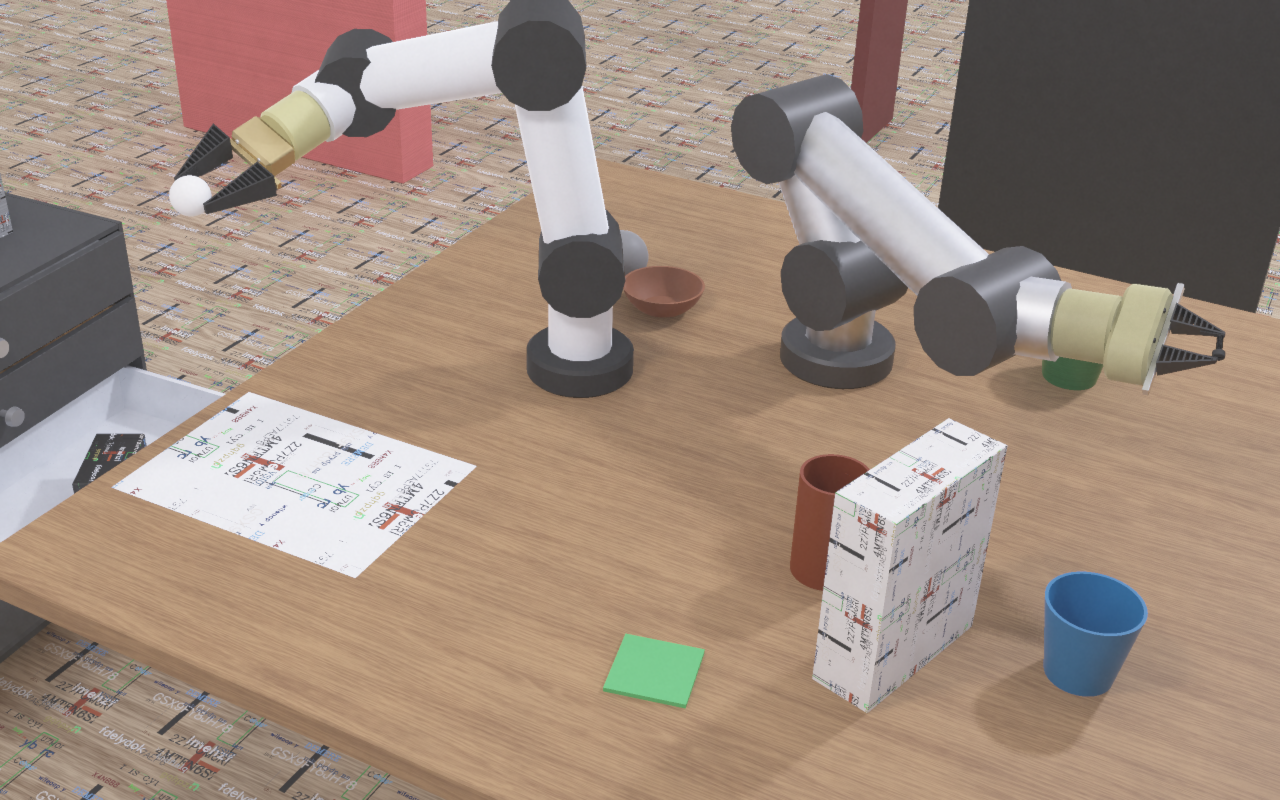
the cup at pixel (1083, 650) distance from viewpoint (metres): 1.21
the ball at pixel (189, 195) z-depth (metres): 1.52
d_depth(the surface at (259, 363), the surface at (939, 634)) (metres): 1.60
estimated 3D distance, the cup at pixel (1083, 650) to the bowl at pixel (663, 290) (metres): 0.79
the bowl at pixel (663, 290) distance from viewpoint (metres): 1.84
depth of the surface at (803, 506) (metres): 1.33
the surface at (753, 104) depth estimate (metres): 1.60
